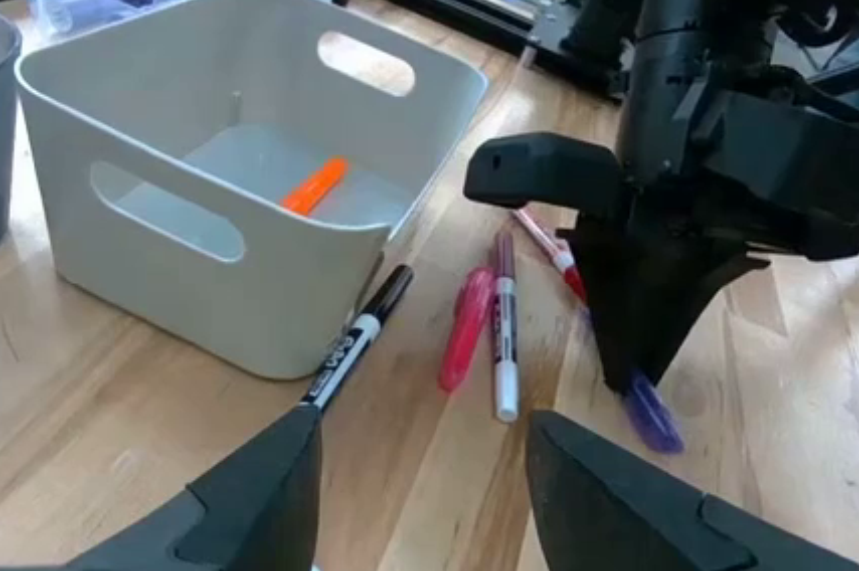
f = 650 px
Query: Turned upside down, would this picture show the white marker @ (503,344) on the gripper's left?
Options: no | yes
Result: yes
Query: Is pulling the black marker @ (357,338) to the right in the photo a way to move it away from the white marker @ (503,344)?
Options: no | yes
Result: no
